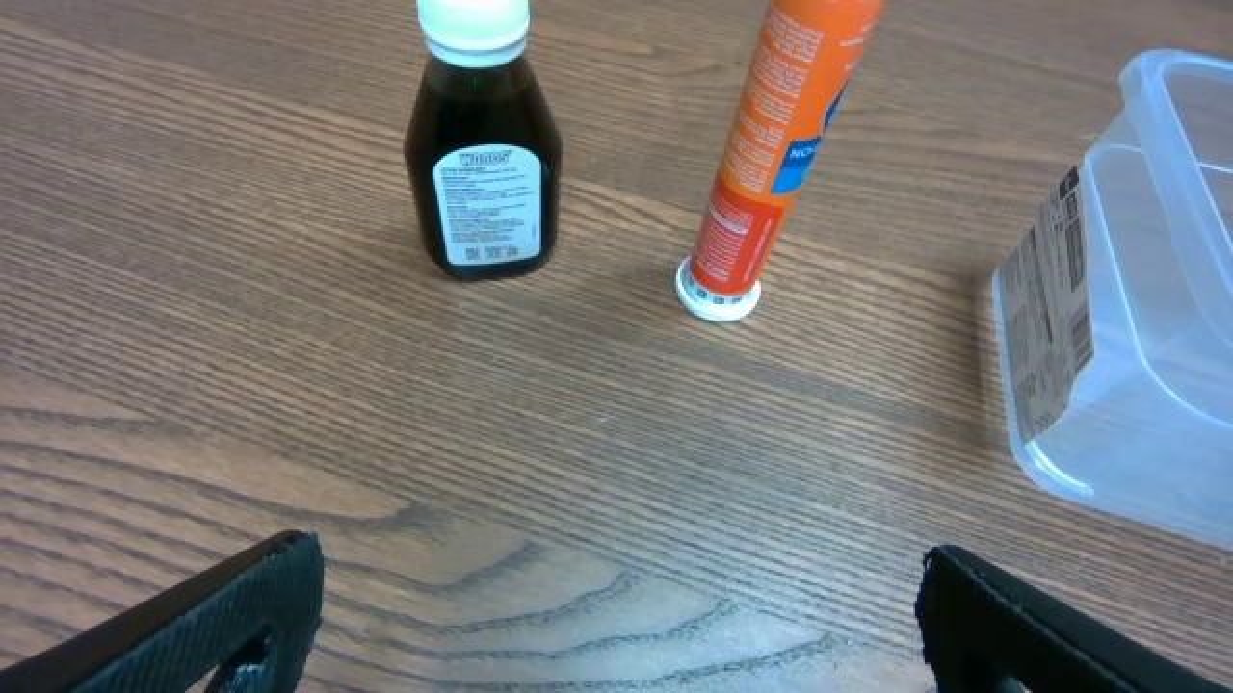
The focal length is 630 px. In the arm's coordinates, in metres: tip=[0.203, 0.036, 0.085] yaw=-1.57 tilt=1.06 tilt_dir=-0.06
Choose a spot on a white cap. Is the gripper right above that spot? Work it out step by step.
White cap: pixel (476, 29)
Where the gripper would land: (573, 662)
Error right in the picture ≈ -0.040 m
Error up in the picture ≈ 0.138 m
Picture right, in the arm's axes = (cos(yaw), sin(yaw)) = (cos(-1.57), sin(-1.57)) = (0.001, -1.000)
Picture up, in the arm's axes = (-sin(yaw), cos(yaw)) = (1.000, 0.001)
Move = error right × picture right + error up × picture up = -0.040 × (0.001, -1.000) + 0.138 × (1.000, 0.001) = (0.138, 0.040) m
New position = tip + move = (0.203, 0.036) + (0.138, 0.040) = (0.341, 0.076) m
Length of the move = √(0.138² + 0.040²) = 0.144 m
Lined up (within 0.02 m)? 0.144 ≥ 0.02, so no
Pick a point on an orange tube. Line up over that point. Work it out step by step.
Orange tube: pixel (815, 29)
Where the gripper would land: (573, 662)
Error right in the picture ≈ 0.045 m
Error up in the picture ≈ 0.125 m
Picture right, in the arm's axes = (cos(yaw), sin(yaw)) = (cos(-1.57), sin(-1.57)) = (0.001, -1.000)
Picture up, in the arm's axes = (-sin(yaw), cos(yaw)) = (1.000, 0.001)
Move = error right × picture right + error up × picture up = 0.045 × (0.001, -1.000) + 0.125 × (1.000, 0.001) = (0.125, -0.045) m
New position = tip + move = (0.203, 0.036) + (0.125, -0.045) = (0.328, -0.009) m
Length of the move = √(0.125² + (-0.045)²) = 0.133 m
Lined up to begin with (within 0.02 m)? 0.133 ≥ 0.02, so no
